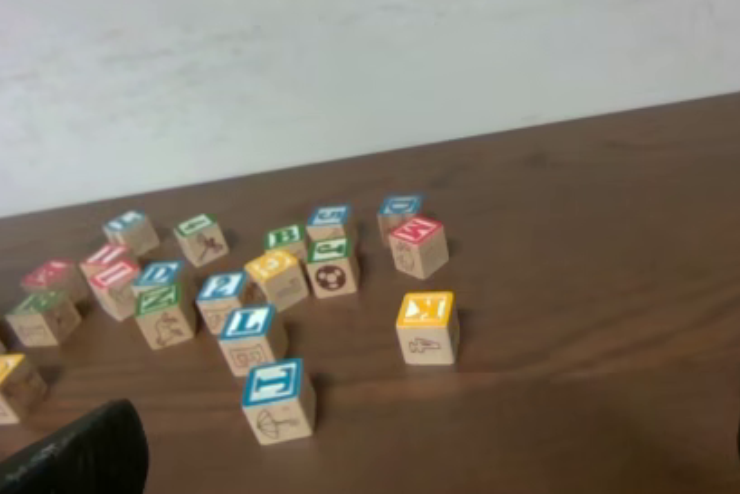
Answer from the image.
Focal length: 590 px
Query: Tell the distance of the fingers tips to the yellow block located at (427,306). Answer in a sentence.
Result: The gap is 0.246 meters.
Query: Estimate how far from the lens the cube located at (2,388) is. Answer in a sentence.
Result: I'd estimate 0.350 meters.
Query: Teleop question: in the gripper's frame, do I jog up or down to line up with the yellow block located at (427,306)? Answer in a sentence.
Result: You'd move down.
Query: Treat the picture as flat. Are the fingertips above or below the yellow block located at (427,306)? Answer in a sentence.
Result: In the picture, the fingertips are below the yellow block located at (427,306).
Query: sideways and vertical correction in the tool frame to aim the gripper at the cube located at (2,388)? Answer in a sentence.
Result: Move 0.258 meters to the left and 0.159 meters down.
